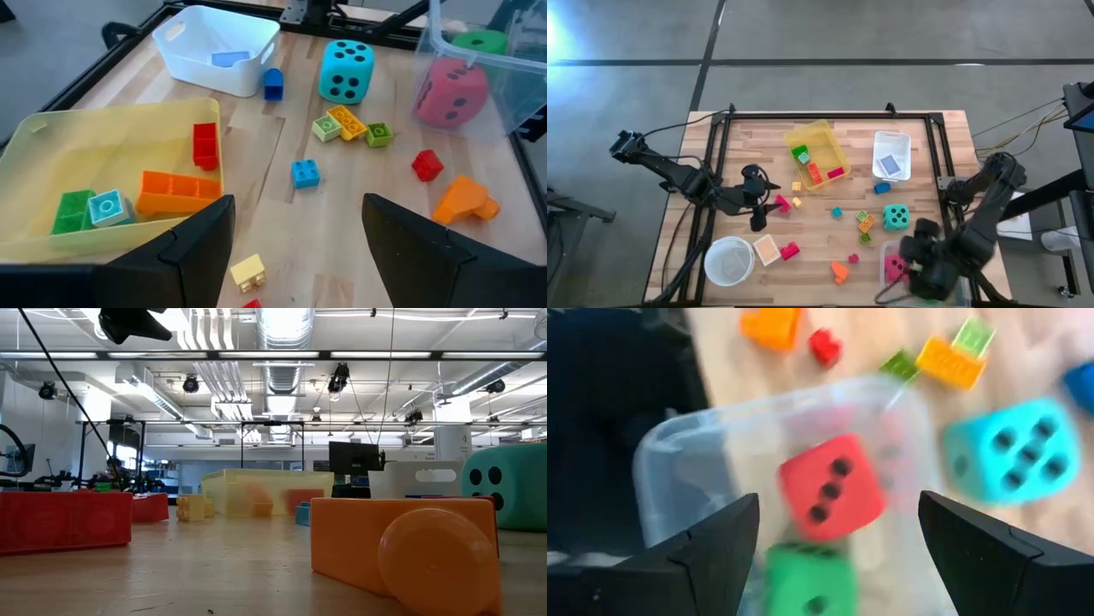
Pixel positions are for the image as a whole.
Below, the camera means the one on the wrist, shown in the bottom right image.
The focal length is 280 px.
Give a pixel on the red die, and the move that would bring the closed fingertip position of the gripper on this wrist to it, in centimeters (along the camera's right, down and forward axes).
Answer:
[833, 487], offset (0.2, 0.3, 12.5)

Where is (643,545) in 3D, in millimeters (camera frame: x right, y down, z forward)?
(-369, 175, 579)

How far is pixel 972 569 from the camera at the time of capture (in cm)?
7.5

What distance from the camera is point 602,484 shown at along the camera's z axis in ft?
1.78

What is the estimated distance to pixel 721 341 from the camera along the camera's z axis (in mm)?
327

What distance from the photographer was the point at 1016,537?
6.9 centimetres

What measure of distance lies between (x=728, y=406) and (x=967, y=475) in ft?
0.88

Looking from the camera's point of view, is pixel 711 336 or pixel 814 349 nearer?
pixel 814 349

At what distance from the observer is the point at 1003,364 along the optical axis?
303mm

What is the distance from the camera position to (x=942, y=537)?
0.293 feet

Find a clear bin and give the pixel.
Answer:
(676,444)

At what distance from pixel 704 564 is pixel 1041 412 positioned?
0.27 m

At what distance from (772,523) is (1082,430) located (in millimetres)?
358

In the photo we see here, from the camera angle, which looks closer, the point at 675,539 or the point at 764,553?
the point at 675,539

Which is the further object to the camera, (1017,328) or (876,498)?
(1017,328)

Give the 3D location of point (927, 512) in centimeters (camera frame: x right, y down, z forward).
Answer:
(3.9, 1.8, 9.9)

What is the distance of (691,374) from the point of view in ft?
1.08

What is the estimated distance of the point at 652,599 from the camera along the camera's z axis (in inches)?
1.86

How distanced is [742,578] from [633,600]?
48 millimetres
